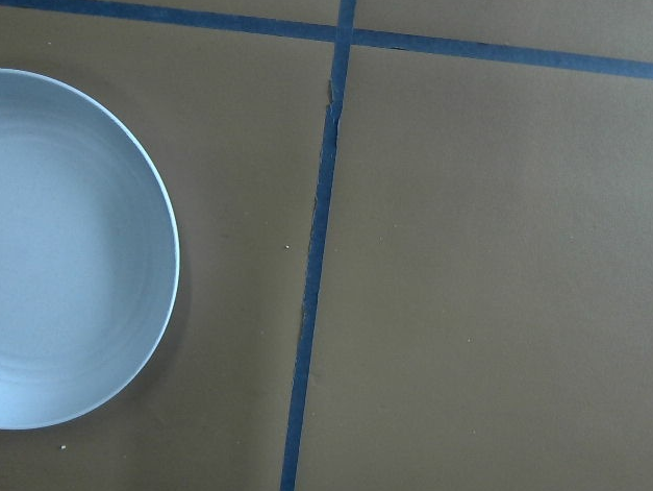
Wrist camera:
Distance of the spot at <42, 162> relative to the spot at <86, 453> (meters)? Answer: Approximately 0.205m.
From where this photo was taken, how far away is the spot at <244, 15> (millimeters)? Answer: Approximately 308mm.
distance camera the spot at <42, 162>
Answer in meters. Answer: Approximately 0.315m.
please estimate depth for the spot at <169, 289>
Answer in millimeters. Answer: Approximately 305mm.
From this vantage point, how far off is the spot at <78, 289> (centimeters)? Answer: Approximately 32.3cm.
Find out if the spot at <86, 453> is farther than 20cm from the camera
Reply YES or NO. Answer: YES.
